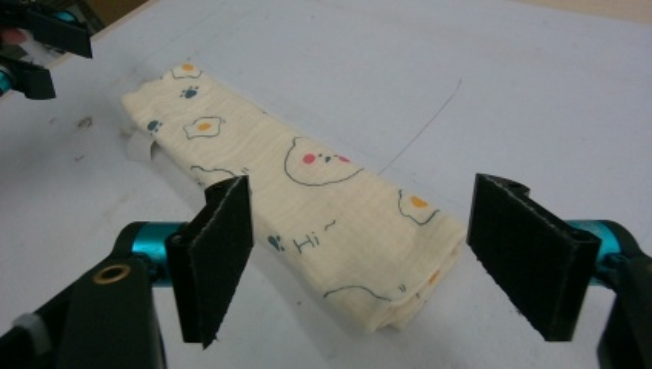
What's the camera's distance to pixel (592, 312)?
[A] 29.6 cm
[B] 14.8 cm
B
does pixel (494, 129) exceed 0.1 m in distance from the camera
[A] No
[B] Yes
B
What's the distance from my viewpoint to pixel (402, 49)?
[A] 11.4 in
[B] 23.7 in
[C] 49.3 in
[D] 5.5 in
A
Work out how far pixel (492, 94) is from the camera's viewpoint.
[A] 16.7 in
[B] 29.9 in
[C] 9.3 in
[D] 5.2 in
C
